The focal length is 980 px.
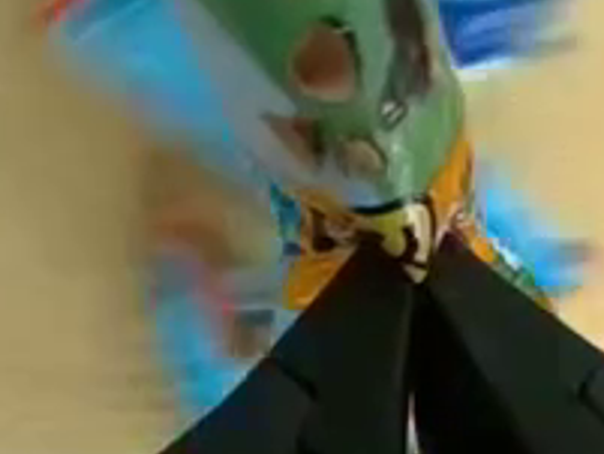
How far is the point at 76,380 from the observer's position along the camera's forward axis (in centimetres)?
18.0

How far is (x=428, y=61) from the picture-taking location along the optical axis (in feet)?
0.369

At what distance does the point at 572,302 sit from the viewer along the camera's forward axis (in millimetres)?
253

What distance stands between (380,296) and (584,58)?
166mm

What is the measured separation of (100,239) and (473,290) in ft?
0.330

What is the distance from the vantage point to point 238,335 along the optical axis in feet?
0.578

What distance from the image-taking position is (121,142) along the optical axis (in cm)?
17.3

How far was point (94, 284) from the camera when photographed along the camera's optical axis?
17.7cm

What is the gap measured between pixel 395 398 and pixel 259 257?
0.352 feet

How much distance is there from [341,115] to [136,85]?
2.72 inches

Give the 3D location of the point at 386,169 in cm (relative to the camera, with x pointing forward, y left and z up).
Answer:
(10.7, -0.9, 0.6)

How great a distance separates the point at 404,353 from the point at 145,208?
10.7 cm

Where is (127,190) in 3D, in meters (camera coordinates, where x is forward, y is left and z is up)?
(0.176, 0.031, 0.007)

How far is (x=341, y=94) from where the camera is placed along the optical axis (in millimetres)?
107

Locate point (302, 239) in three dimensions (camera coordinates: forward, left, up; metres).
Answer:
(0.113, 0.000, -0.001)

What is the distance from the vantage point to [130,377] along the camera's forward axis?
0.185 m

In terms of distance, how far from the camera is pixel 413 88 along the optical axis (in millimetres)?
110

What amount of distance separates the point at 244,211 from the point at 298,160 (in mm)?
69
